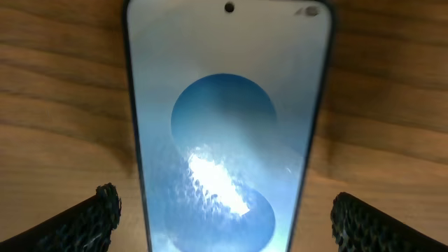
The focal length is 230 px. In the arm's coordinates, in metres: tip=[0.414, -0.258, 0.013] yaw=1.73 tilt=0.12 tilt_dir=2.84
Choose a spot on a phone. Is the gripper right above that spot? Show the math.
Phone: pixel (224, 105)
Where the gripper would land: (222, 190)
Error right in the image ≈ 0.001 m
Error up in the image ≈ 0.041 m
Image right, in the arm's axes = (cos(yaw), sin(yaw)) = (cos(1.73), sin(1.73)) = (-0.159, 0.987)
Image up, in the arm's axes = (-sin(yaw), cos(yaw)) = (-0.987, -0.159)
Move = error right × image right + error up × image up = 0.001 × (-0.159, 0.987) + 0.041 × (-0.987, -0.159) = (-0.041, -0.006) m
Target = tip + move = (0.414, -0.258) + (-0.041, -0.006) = (0.373, -0.264) m
Length of the move = √((-0.041)² + (-0.006)²) = 0.041 m
Lined up (within 0.02 m)? 0.041 ≥ 0.02, so no
